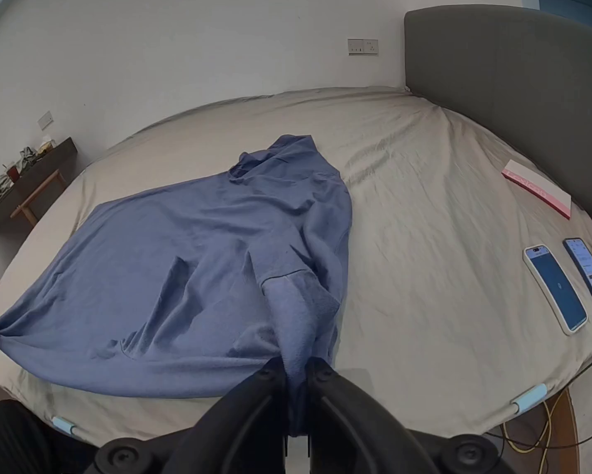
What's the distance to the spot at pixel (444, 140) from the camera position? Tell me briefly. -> It's roughly 21.6 in from the lens.
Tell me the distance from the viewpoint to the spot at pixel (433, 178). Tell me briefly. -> The camera is 16.2 in from the spot at pixel (433, 178).
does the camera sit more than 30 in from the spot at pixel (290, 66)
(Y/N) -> Y
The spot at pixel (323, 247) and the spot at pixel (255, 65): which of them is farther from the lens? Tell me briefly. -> The spot at pixel (255, 65) lies farther out.
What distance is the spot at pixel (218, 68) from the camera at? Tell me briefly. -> About 42.7 in.
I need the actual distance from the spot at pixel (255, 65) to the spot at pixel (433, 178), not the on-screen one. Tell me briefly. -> That's roughly 47.3 in.
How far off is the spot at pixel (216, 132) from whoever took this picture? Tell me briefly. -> Maybe 30.6 in.
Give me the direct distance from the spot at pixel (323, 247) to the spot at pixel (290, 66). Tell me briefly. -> Around 51.2 in.
